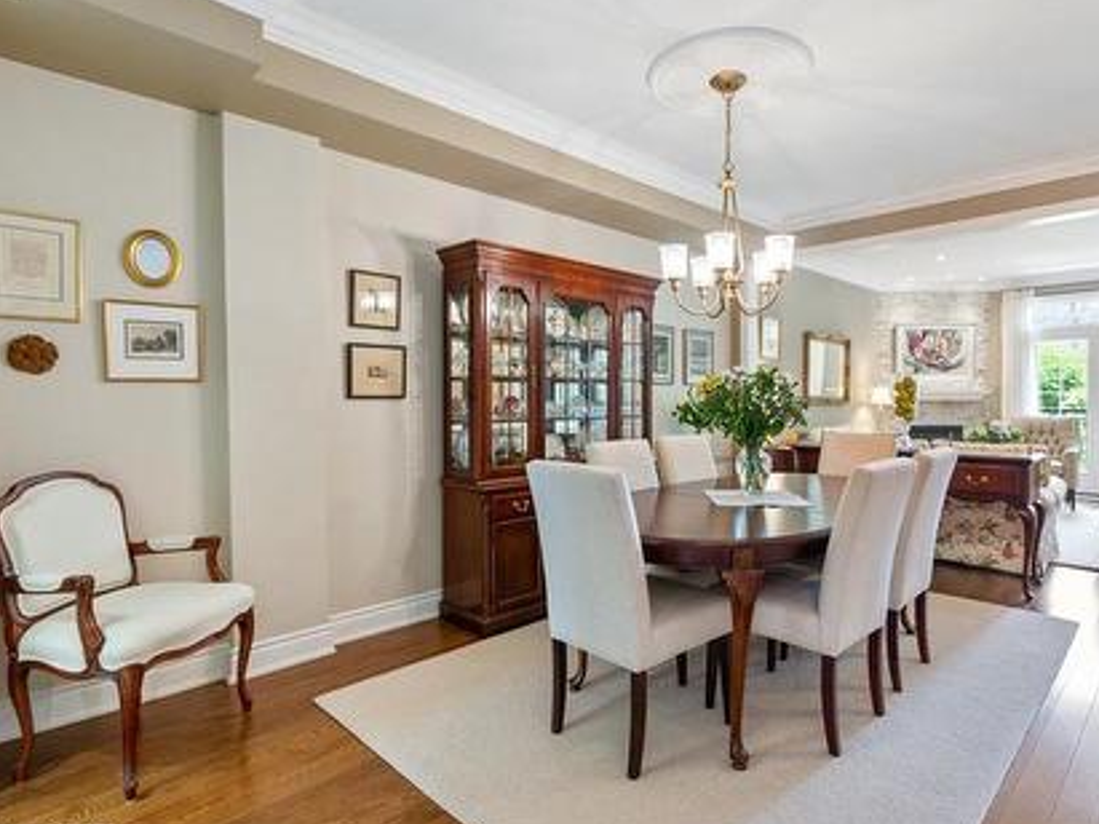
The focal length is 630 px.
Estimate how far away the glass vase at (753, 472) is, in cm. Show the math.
Edges: (753, 446), (753, 494)
True span ~ 21.4 cm
Span in the image = 494 - 446 = 48 px
Depth = focal length * true span / span in the image = 630 * 21.4 / 48 = 280.9 cm
